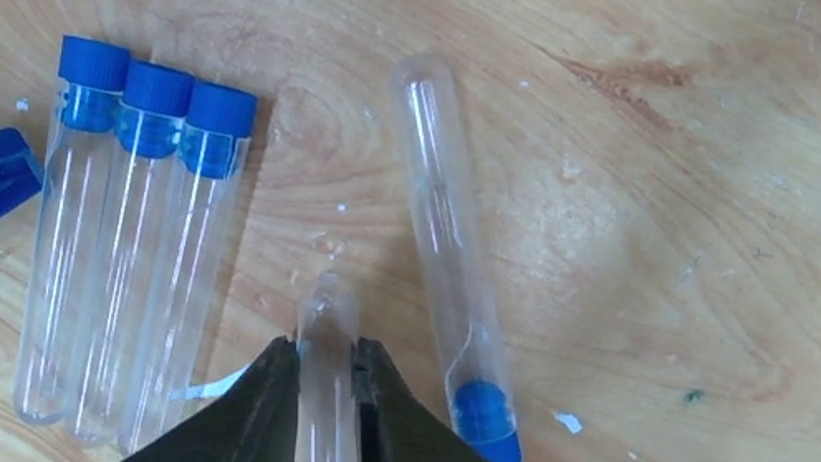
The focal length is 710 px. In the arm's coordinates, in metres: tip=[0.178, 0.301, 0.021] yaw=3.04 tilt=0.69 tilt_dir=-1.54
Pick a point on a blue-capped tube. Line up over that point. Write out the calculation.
Blue-capped tube: at (81, 148)
Spot straight below the gripper: (330, 351)
Gap right in the picture ≈ -0.049 m
Gap up in the picture ≈ 0.043 m
Picture right, in the arm's axes = (cos(yaw), sin(yaw)) = (cos(3.04), sin(3.04)) = (-0.995, 0.101)
Picture up, in the arm's axes = (-sin(yaw), cos(yaw)) = (-0.101, -0.995)
Move = gap right × picture right + gap up × picture up = -0.049 × (-0.995, 0.101) + 0.043 × (-0.101, -0.995) = (0.044, -0.048) m
Target = tip + move = (0.178, 0.301) + (0.044, -0.048) = (0.222, 0.253) m
Distance to move = √(0.044² + (-0.048)²) = 0.065 m
Lined up to begin with (within 0.02 m)? 0.065 ≥ 0.02, so no
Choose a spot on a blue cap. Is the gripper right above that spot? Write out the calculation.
Blue cap: at (224, 106)
Spot straight below the gripper: (330, 351)
Gap right in the picture ≈ -0.018 m
Gap up in the picture ≈ 0.051 m
Picture right, in the arm's axes = (cos(yaw), sin(yaw)) = (cos(3.04), sin(3.04)) = (-0.995, 0.101)
Picture up, in the arm's axes = (-sin(yaw), cos(yaw)) = (-0.101, -0.995)
Move = gap right × picture right + gap up × picture up = -0.018 × (-0.995, 0.101) + 0.051 × (-0.101, -0.995) = (0.013, -0.053) m
Target = tip + move = (0.178, 0.301) + (0.013, -0.053) = (0.191, 0.248) m
Distance to move = √(0.013² + (-0.053)²) = 0.055 m
Lined up (within 0.02 m)? 0.055 ≥ 0.02, so no
